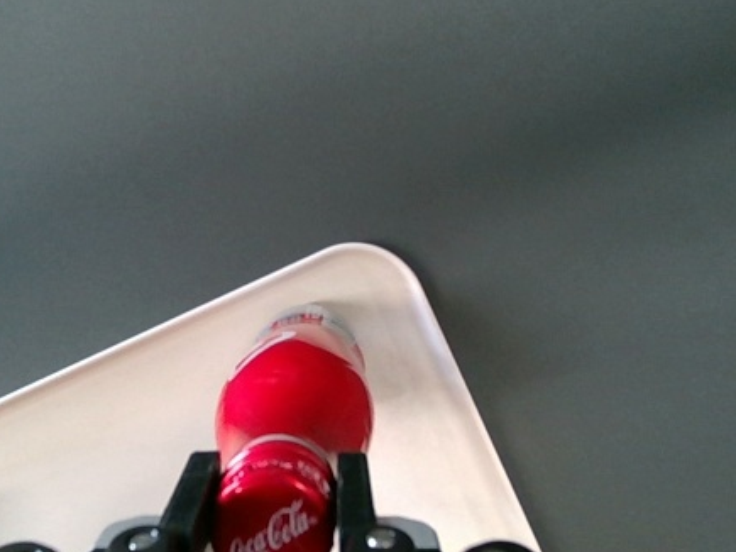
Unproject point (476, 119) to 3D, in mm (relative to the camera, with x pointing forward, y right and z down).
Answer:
(323, 52, -77)

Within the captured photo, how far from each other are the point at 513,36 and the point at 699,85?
0.091m

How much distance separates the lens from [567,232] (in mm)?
323

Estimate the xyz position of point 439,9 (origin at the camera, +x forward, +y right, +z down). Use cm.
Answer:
(32.3, 3.5, -13.2)

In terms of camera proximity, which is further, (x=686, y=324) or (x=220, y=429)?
(x=686, y=324)

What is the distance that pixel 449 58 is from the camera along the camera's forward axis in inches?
12.72

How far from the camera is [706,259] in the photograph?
1.061 feet

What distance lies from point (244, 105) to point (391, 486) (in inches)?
7.91

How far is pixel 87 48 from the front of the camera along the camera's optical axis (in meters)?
0.322

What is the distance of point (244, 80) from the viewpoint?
0.322 metres

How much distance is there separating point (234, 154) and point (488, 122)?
0.126 m

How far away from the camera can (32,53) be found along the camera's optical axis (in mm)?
322

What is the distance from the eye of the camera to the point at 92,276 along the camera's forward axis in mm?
321

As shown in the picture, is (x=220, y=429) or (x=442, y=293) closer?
(x=220, y=429)

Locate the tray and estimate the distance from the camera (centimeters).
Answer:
(454,417), 31.8 centimeters

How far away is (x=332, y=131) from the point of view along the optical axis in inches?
12.69

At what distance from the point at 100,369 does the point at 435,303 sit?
17.0cm
